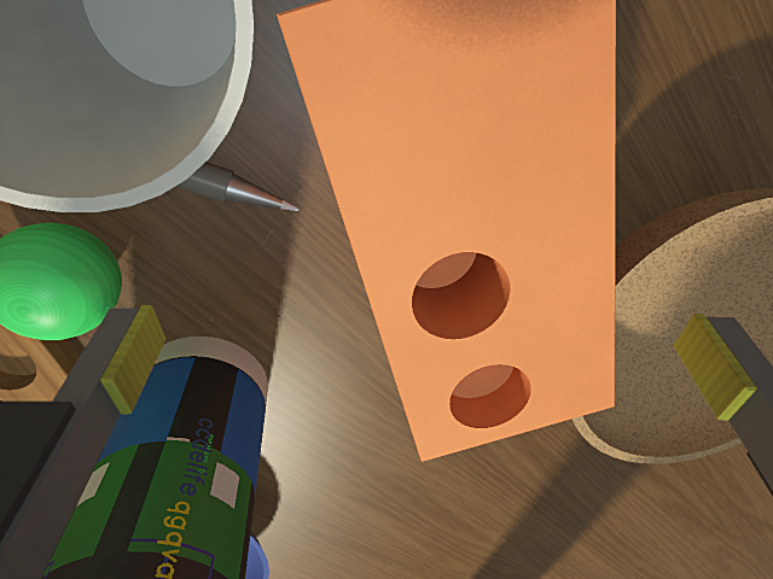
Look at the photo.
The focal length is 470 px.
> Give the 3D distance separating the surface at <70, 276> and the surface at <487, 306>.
13.8 cm
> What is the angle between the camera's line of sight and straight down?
31°
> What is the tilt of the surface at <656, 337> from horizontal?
0°
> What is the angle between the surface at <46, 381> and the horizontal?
0°
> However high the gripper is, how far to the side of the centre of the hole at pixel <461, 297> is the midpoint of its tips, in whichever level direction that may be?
2.1 cm
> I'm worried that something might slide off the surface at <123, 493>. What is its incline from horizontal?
90°
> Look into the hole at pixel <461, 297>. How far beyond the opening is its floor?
3.1 cm
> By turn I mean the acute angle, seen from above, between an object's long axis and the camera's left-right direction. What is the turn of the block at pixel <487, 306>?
76°
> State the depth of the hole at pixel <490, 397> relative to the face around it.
1.5 cm
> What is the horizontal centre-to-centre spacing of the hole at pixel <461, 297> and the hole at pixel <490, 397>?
4.1 cm
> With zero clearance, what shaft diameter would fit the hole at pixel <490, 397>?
2.7 cm
